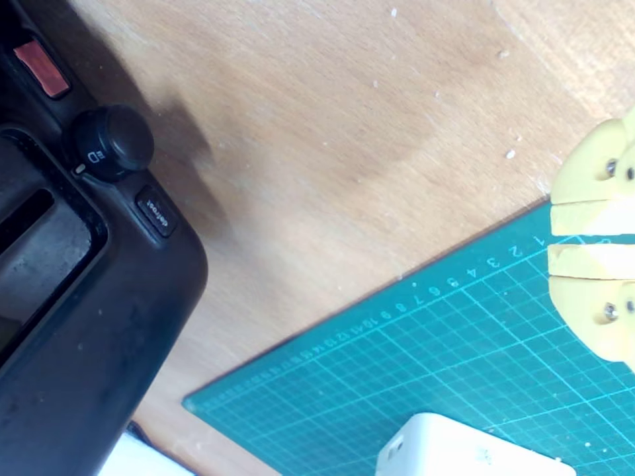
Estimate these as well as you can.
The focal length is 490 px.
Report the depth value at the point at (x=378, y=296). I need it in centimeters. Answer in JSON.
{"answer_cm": 35.0}

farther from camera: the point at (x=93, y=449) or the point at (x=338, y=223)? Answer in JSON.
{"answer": "point at (x=338, y=223)"}

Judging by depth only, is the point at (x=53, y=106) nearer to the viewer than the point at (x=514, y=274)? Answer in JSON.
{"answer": true}

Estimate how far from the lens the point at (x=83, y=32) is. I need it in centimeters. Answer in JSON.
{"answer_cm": 27.9}

